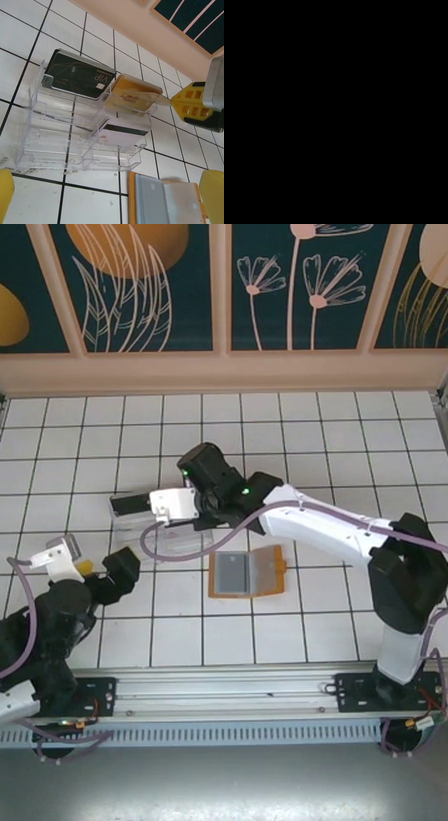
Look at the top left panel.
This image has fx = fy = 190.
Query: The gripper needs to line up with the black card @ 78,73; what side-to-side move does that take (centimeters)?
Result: left: 3.5 centimeters
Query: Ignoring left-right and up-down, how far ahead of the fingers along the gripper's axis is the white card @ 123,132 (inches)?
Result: 7.2 inches
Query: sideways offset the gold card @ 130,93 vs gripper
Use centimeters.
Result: right: 3.7 centimeters
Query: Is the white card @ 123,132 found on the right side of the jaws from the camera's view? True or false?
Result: true
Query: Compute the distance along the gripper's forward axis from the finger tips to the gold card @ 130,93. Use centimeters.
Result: 20.3 centimeters
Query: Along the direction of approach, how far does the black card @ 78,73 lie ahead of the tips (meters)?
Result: 0.170 meters
